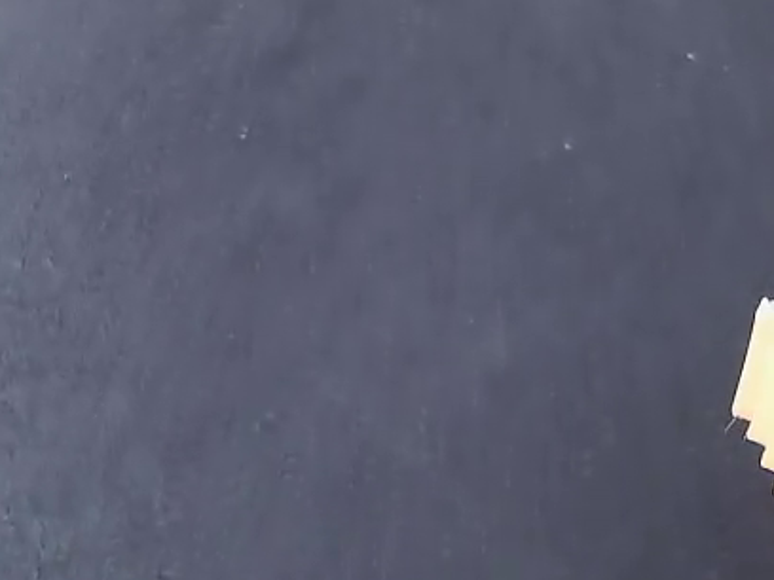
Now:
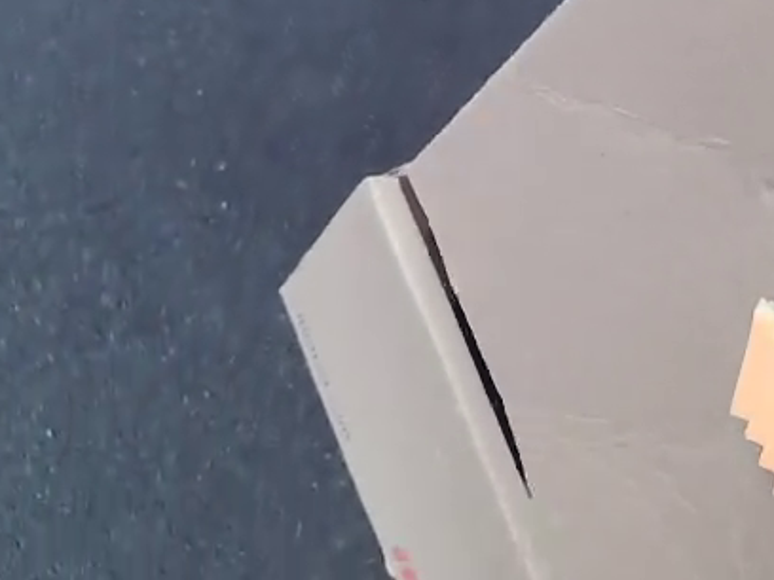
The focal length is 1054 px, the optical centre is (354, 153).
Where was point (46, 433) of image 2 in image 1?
out of view
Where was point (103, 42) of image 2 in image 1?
[656, 427]
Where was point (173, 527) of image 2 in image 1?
out of view
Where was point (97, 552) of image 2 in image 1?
out of view
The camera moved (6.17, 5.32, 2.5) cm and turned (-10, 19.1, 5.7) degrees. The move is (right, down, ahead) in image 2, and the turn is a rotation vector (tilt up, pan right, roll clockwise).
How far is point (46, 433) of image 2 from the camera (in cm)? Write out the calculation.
In image 1: out of view, so can't triangulate
Depth by eye ≈ 23.7 cm
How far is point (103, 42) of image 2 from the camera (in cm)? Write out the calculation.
In image 1: (656, 427)
Lens distortion: too large to triangulate
Depth by eye ≈ 27.9 cm
